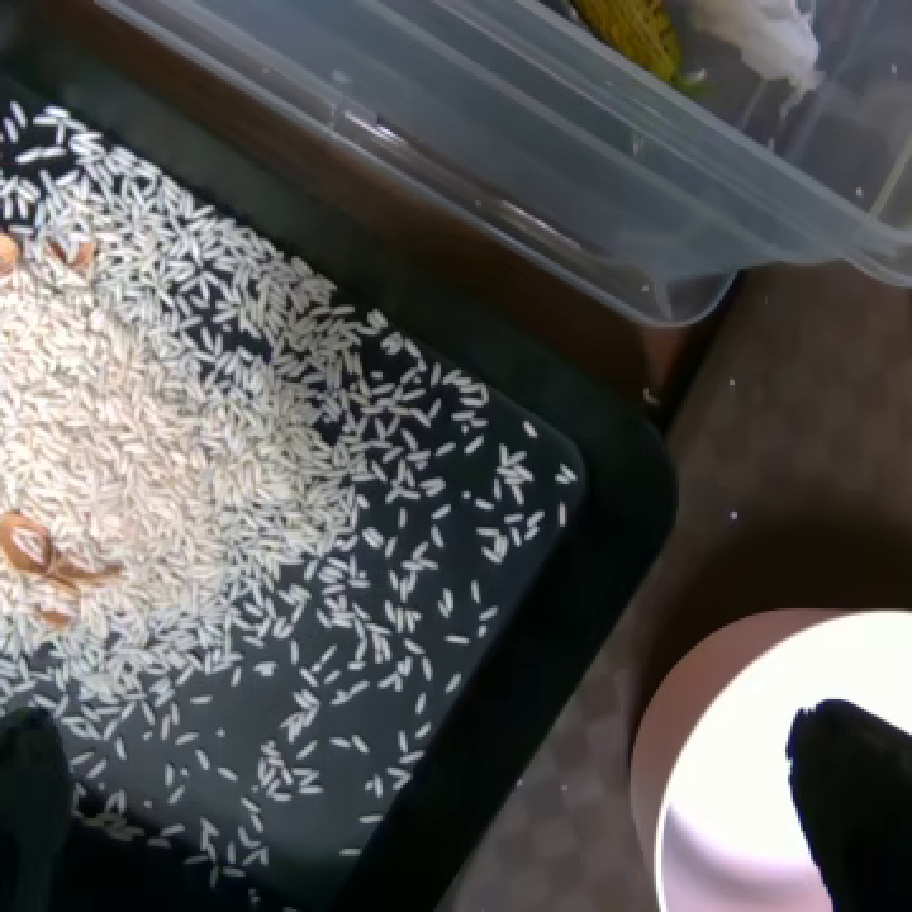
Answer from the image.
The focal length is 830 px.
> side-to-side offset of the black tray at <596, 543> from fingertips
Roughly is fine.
5 cm right to line up with the black tray at <596, 543>.
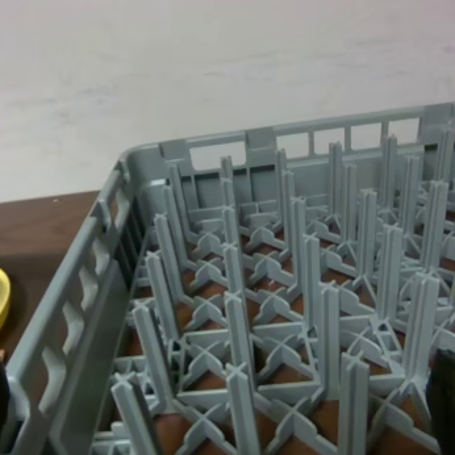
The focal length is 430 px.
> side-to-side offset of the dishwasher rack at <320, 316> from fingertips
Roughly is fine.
6 cm right to line up with the dishwasher rack at <320, 316>.
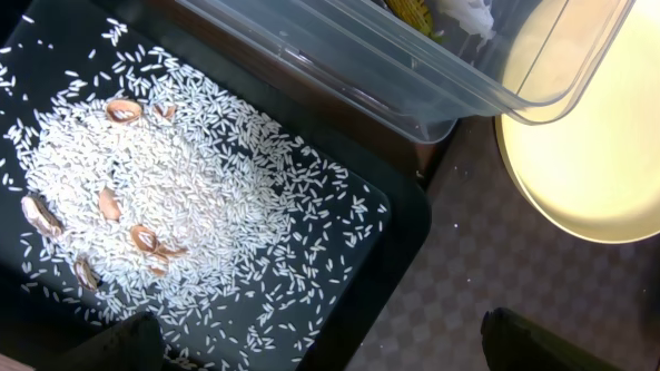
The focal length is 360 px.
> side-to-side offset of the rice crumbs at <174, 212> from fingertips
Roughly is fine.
9 cm left to line up with the rice crumbs at <174, 212>.
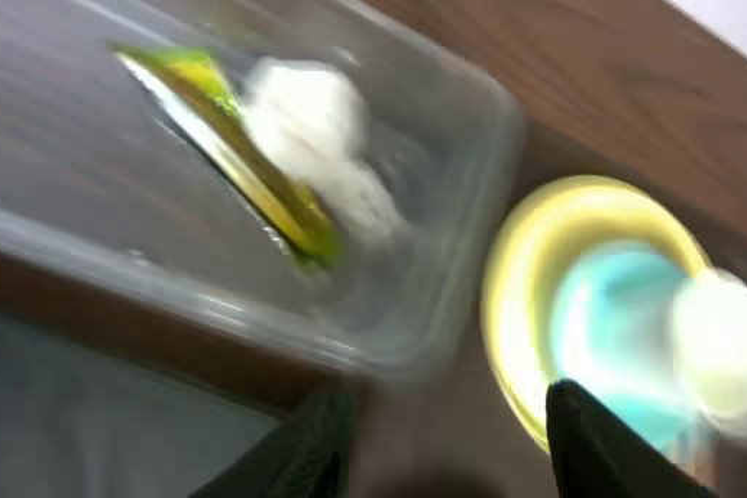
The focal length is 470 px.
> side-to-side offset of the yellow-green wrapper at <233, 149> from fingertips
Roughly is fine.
10 cm left to line up with the yellow-green wrapper at <233, 149>.
